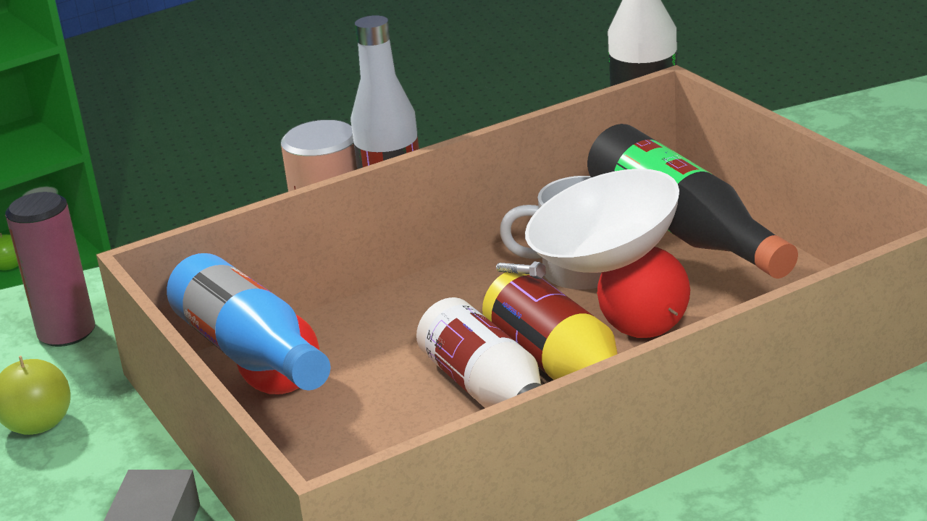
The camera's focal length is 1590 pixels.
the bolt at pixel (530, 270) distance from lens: 1.32 m
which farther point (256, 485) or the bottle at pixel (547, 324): the bottle at pixel (547, 324)
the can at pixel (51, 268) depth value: 1.39 m
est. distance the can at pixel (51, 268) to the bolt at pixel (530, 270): 0.42 m
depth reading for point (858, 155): 1.37 m
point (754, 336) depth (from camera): 1.18 m
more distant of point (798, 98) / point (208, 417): point (798, 98)
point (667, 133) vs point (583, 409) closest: point (583, 409)
